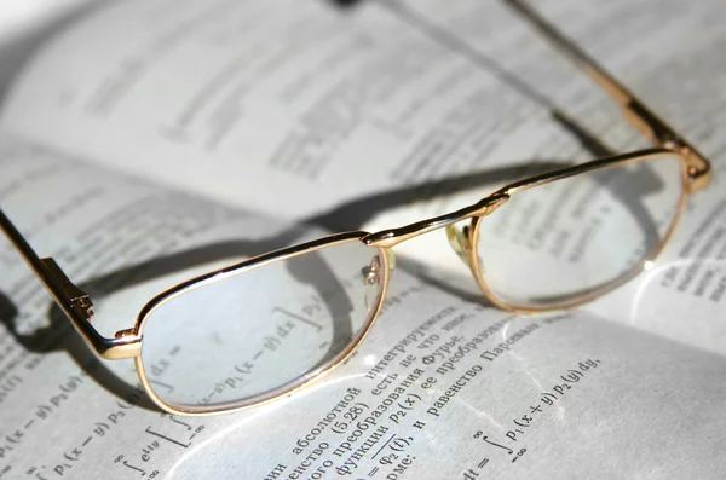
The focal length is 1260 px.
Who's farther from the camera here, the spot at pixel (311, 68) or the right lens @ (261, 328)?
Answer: spot at pixel (311, 68)
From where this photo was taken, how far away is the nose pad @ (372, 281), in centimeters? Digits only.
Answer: 24.3
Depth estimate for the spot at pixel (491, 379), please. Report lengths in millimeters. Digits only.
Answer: 229
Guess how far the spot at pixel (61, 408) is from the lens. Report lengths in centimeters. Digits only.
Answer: 23.5
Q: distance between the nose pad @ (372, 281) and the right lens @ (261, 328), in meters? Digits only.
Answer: 0.023
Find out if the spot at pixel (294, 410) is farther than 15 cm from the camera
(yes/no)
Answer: Yes
